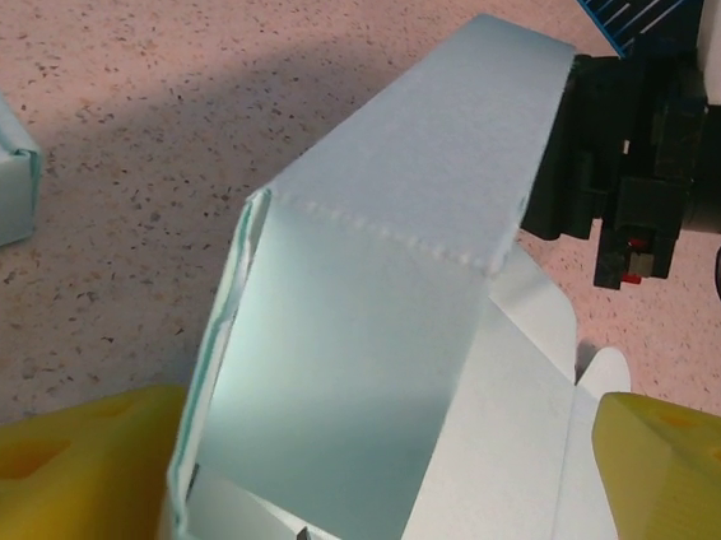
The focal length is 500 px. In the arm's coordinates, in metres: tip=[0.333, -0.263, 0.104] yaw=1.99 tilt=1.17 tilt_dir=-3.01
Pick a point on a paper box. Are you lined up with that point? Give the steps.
Paper box: pixel (336, 419)
Where the gripper would land if lowered straight down: (233, 478)
Error right in the image ≈ -0.021 m, after correcting for the viewing angle (in raw pixels, the point is right of the landing spot)
Error up in the image ≈ -0.007 m, after correcting for the viewing angle (in raw pixels, the point is above the landing spot)
Image right, in the arm's axes = (cos(yaw), sin(yaw)) = (cos(1.99), sin(1.99)) = (-0.407, 0.913)
Image up, in the arm's axes = (-sin(yaw), cos(yaw)) = (-0.913, -0.407)
Move = error right × image right + error up × image up = -0.021 × (-0.407, 0.913) + (-0.007) × (-0.913, -0.407) = (0.015, -0.016) m
Goal = tip + move = (0.333, -0.263) + (0.015, -0.016) = (0.348, -0.279) m
Length of the move = √(0.015² + (-0.016)²) = 0.022 m
Lined up (within 0.02 m)? 0.022 ≥ 0.02, so no
